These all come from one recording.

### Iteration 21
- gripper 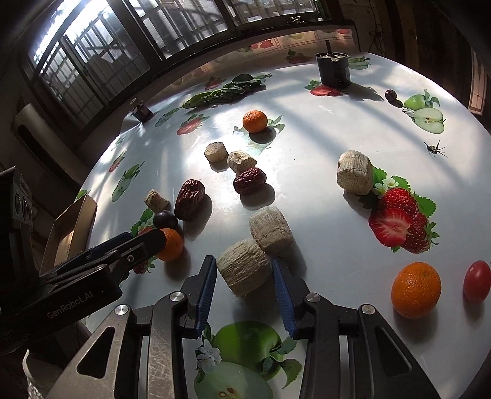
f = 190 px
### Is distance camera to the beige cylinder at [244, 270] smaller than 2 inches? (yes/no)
No


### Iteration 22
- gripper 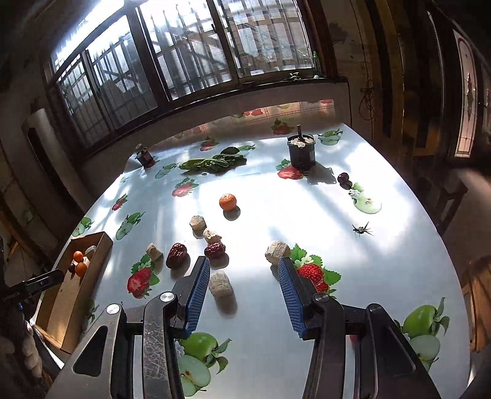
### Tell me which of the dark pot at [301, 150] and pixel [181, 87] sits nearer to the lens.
The dark pot at [301, 150] is nearer the lens.

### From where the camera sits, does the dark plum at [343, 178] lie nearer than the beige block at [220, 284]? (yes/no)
No

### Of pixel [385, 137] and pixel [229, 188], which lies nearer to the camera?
Going with pixel [229, 188].

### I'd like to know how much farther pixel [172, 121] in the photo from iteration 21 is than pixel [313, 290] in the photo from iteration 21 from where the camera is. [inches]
Looks like 11.5 inches.


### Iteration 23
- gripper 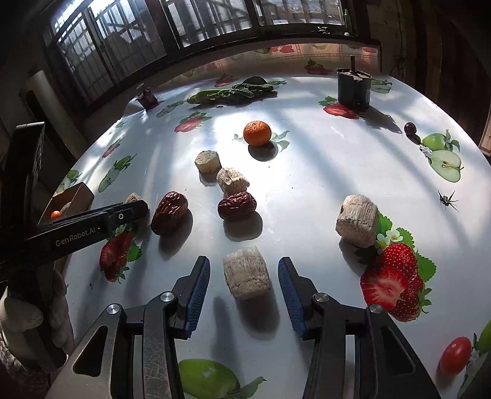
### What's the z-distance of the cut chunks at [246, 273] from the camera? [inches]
Around 4.1 inches.

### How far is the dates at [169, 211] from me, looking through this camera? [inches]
About 6.2 inches.


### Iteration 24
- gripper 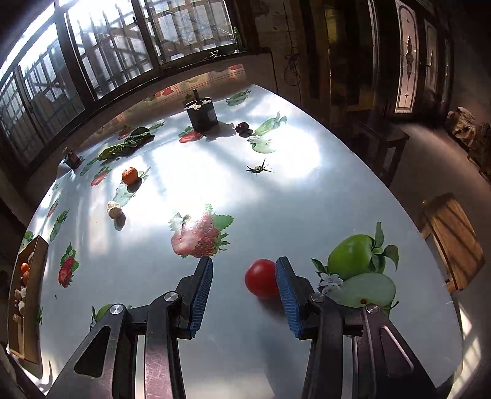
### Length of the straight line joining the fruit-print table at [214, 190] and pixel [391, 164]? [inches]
My estimate is 47.9 inches.

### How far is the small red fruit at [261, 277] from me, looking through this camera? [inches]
That's 5.1 inches.

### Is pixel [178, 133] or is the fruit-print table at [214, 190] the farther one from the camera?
That would be pixel [178, 133].


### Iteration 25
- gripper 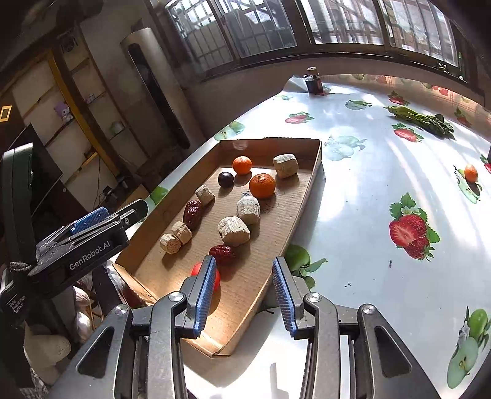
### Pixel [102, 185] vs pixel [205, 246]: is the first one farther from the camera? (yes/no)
Yes

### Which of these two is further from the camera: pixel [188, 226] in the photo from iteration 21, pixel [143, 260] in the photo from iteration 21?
Pixel [188, 226] in the photo from iteration 21, I'd say.

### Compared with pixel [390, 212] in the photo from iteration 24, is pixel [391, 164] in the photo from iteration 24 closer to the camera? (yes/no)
No

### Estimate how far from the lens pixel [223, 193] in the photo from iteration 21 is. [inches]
Somewhere near 7.6 inches.

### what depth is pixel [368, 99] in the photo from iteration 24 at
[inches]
I'd estimate 38.5 inches.

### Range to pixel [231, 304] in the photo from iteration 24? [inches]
Its depth is about 5.8 inches.

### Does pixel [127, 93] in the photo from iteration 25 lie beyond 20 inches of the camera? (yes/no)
Yes

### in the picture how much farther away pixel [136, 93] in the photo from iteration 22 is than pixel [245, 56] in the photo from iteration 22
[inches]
The gap is 8.6 inches.

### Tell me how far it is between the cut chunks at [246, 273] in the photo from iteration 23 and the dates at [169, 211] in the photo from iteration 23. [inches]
Close to 3.6 inches.

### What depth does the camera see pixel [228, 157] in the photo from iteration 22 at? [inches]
The depth is 18.6 inches.

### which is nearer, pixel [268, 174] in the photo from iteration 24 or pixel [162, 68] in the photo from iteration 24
Pixel [268, 174] in the photo from iteration 24 is closer.

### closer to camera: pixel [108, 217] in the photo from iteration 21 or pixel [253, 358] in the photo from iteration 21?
Pixel [253, 358] in the photo from iteration 21.

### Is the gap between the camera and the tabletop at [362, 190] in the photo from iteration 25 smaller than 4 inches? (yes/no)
No

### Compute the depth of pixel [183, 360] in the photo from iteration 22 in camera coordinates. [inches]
It's roughly 6.5 inches from the lens.

